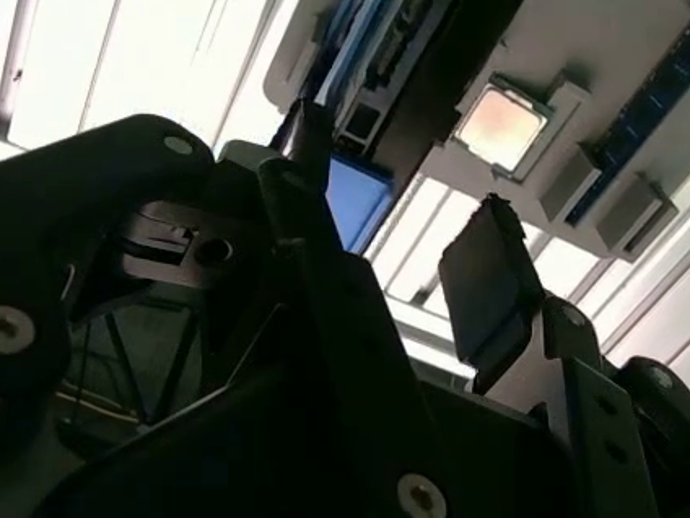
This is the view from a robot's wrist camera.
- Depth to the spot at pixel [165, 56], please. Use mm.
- 300 mm
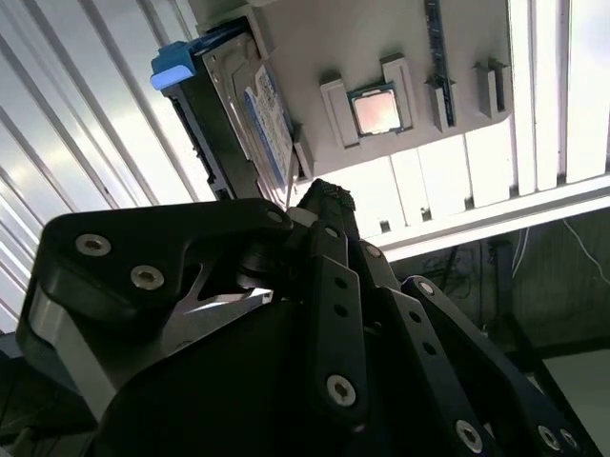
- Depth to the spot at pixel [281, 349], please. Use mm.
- 76 mm
